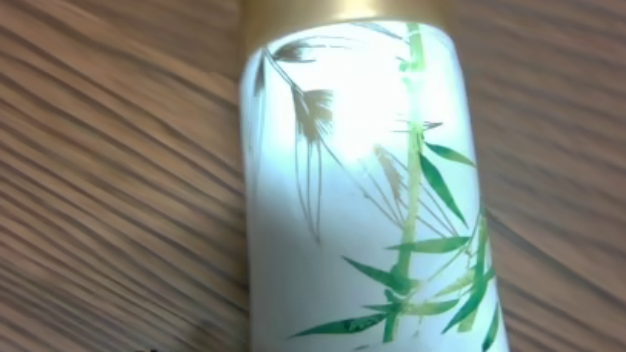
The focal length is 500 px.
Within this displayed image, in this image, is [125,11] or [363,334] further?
[125,11]

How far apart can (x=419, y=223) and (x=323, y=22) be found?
0.150 ft

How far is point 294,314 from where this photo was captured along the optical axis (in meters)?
0.095

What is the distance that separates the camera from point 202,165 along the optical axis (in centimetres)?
13.8

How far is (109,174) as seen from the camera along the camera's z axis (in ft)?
0.448

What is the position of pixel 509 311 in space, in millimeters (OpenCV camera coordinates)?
(52, 36, 131)

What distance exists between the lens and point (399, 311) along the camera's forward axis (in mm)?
92

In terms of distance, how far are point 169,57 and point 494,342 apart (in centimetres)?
11.2

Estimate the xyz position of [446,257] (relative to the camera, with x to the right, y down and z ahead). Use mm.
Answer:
(26, 16, 97)

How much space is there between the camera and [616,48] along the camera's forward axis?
5.85 inches

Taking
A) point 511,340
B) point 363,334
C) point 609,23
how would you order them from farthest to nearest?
point 609,23, point 511,340, point 363,334

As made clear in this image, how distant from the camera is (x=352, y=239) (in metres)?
0.094

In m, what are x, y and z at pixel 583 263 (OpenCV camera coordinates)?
(0.072, 0.023, 0.135)

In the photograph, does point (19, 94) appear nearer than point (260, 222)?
No

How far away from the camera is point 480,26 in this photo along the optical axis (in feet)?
0.489

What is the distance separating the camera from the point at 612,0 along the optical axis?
0.498 feet

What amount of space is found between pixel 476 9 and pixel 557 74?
0.030 metres

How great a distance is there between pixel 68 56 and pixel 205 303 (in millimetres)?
82

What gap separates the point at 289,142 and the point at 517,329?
0.080m

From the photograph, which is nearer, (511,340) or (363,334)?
(363,334)

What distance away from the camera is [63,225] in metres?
0.133

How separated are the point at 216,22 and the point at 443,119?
0.254 feet

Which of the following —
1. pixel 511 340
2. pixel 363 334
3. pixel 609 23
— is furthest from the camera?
pixel 609 23
